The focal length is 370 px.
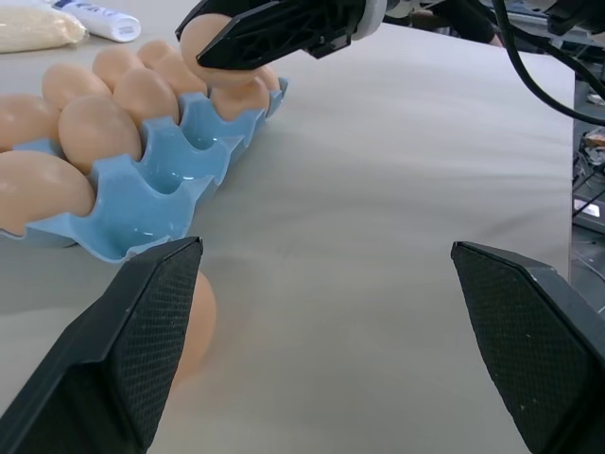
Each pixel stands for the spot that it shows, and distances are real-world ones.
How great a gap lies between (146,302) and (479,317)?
7.5 cm

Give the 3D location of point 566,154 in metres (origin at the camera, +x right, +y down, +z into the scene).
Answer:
(0.225, -0.062, 0.309)

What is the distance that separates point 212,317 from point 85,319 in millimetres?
72

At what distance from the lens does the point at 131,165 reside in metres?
0.18

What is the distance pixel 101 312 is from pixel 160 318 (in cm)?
1.2

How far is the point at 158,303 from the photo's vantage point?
0.236 ft

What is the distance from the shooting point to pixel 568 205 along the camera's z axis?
9.84 inches

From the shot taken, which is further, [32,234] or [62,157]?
[62,157]

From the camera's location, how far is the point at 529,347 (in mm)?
68

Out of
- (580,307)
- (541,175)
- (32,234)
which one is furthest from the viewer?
(541,175)

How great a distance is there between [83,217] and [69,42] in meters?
0.39

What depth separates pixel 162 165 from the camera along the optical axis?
21.0cm

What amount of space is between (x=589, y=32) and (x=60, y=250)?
33.4 centimetres

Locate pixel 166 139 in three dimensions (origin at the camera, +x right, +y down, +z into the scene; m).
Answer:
(-0.077, -0.051, 0.213)

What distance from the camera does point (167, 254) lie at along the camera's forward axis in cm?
8.1

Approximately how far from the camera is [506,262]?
0.08 m

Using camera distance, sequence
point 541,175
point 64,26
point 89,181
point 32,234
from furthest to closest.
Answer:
point 64,26 > point 541,175 > point 89,181 > point 32,234

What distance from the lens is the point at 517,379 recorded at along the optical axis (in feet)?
0.24

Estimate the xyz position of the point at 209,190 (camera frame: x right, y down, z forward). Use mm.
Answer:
(-48, -19, 196)

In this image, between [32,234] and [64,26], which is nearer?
[32,234]

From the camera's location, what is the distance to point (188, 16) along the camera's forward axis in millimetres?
234

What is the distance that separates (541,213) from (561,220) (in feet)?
0.04

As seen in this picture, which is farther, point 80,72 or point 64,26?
point 64,26
